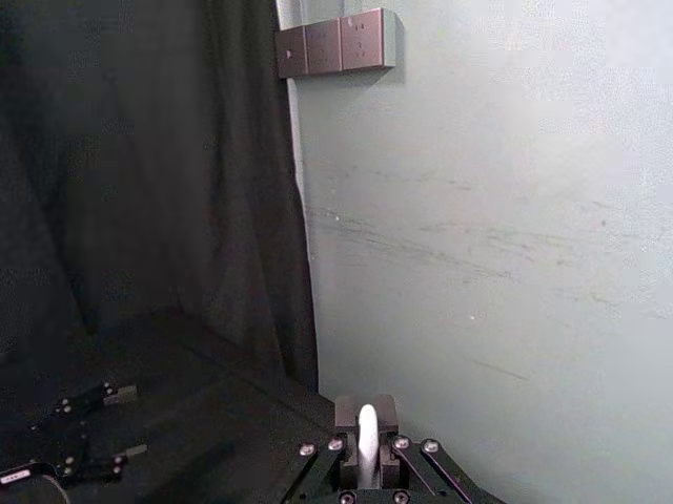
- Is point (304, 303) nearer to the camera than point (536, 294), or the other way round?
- Point (536, 294).
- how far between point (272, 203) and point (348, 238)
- 19.0 centimetres.
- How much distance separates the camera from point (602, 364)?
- 63.6 centimetres.
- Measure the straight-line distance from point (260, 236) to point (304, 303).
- 19.7 centimetres.
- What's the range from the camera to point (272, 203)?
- 93.7 centimetres.
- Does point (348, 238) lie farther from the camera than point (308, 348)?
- No.
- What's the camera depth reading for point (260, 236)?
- 96.4 centimetres.
